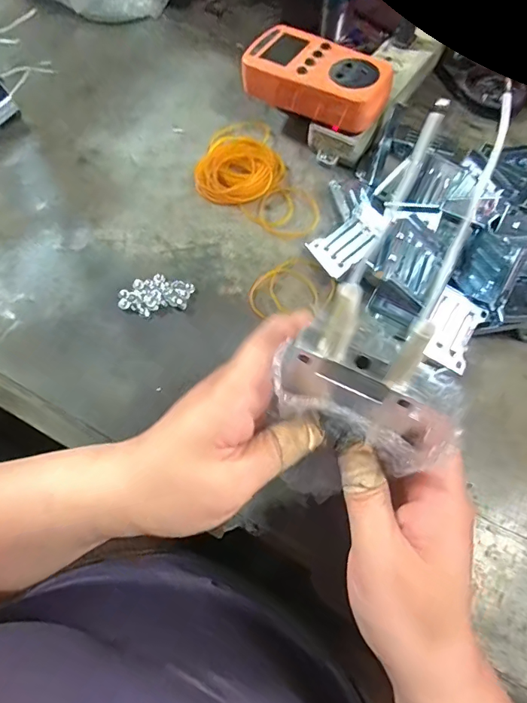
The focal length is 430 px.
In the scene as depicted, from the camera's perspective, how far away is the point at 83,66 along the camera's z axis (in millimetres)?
437

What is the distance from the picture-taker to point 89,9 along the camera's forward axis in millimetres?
443

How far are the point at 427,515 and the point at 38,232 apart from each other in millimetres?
363

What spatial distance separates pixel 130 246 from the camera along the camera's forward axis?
0.37 meters

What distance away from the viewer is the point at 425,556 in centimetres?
18.6

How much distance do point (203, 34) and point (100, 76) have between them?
5.10 inches

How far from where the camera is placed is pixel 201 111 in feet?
1.41

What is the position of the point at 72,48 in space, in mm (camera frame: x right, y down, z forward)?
(-196, -311, 443)

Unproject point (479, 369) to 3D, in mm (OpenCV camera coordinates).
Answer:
(165, 14, 328)

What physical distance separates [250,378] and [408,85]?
0.37m

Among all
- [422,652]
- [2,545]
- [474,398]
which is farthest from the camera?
[474,398]

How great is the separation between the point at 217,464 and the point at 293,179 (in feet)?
0.98

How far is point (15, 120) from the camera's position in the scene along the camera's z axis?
1.326ft

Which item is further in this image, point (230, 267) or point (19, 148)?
point (19, 148)

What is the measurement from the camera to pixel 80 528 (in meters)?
0.21

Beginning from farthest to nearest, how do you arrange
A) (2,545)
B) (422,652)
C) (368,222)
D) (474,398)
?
(368,222) > (474,398) > (2,545) > (422,652)

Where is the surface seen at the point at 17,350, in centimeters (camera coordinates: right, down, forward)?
(-18.6, -0.1, 32.7)

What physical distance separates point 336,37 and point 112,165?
11.08 inches

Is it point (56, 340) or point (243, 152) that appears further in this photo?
point (243, 152)

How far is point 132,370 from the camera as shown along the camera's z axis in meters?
0.33

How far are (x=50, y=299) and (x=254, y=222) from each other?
18.1 centimetres

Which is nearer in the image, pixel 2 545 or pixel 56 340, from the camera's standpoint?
pixel 2 545

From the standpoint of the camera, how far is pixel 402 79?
0.41m
